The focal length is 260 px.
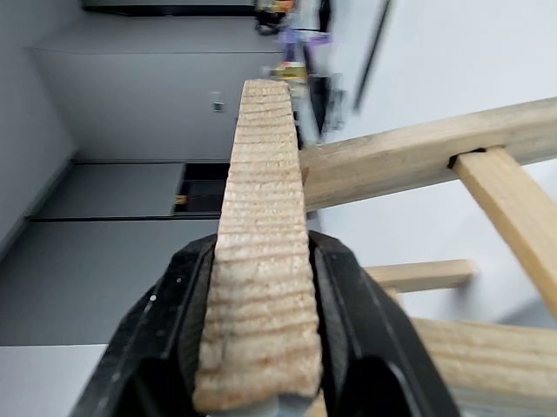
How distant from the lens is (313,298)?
6.9 centimetres

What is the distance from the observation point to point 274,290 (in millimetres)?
72

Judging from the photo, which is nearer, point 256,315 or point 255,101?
point 256,315

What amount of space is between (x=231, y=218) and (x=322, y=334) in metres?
0.046

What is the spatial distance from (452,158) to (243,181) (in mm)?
90

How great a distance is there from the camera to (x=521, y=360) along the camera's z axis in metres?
0.078

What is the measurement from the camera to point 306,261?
0.077 metres

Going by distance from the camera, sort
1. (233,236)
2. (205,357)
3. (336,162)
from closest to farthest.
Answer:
1. (205,357)
2. (233,236)
3. (336,162)

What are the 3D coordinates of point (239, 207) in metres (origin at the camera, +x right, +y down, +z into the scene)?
(-0.012, -0.006, 0.093)

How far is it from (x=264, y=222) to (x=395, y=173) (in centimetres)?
6.5

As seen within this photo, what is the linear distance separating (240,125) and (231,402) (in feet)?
0.346

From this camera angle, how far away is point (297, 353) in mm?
62

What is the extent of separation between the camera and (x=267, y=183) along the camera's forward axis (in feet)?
0.324

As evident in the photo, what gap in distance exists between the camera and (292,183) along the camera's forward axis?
98 millimetres

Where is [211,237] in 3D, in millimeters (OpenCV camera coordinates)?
(-20, 5, 85)

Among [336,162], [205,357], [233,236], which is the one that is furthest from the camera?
[336,162]

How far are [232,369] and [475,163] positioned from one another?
0.119 metres

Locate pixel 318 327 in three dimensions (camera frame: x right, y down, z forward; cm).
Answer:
(1.1, 2.6, 6.6)

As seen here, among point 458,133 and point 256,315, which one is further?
point 458,133

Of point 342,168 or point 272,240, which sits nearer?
point 272,240

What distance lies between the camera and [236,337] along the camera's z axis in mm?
65

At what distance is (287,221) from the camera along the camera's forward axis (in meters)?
0.087
